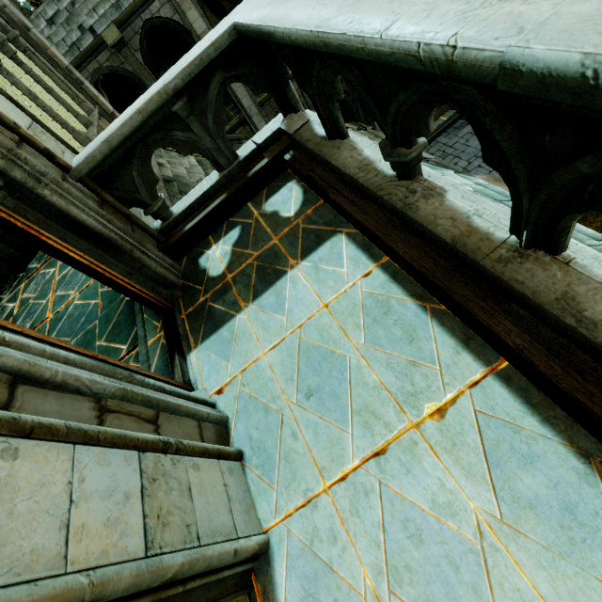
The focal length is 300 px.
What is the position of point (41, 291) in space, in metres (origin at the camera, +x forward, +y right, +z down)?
(5.69, -4.90, -0.19)

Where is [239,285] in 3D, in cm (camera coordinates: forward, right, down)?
(288, -59, -15)

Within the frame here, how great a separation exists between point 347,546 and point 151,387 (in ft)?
4.61

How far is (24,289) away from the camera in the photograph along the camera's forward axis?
629 cm

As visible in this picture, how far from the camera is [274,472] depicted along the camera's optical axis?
188cm

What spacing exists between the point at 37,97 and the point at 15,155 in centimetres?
240

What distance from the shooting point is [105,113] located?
593 centimetres

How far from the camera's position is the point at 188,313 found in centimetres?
304

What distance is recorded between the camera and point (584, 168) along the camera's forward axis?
0.97 m

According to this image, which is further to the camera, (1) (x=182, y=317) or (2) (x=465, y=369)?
(1) (x=182, y=317)

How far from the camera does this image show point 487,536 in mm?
1310

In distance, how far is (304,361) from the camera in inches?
84.7

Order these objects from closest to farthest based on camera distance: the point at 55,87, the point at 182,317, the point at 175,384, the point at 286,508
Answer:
the point at 286,508, the point at 175,384, the point at 182,317, the point at 55,87

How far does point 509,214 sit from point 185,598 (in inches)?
104

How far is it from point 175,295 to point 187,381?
3.52 feet

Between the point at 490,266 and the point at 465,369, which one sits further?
the point at 465,369

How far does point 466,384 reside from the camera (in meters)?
1.62

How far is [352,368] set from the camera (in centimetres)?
196

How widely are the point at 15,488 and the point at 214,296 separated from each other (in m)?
2.12

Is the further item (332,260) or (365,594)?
(332,260)

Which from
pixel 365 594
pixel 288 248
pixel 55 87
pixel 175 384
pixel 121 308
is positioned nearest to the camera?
pixel 365 594

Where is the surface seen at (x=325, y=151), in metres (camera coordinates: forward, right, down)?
(2.71, 0.22, -1.34)

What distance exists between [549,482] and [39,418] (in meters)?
2.09
